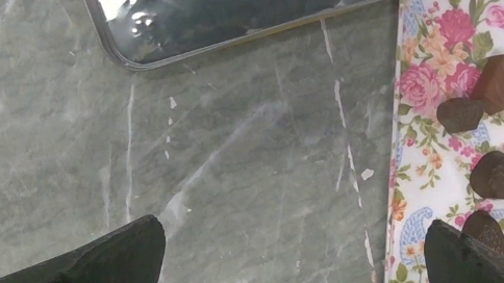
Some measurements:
Input: Which direction, left or right, would you tug the floral tray at x=490, y=3 to get it farther from the middle of the image?
Output: right
Input: Suppose I mirror this picture across its horizontal axis. Would the floral tray at x=490, y=3 then appear on the right or left?
Output: right
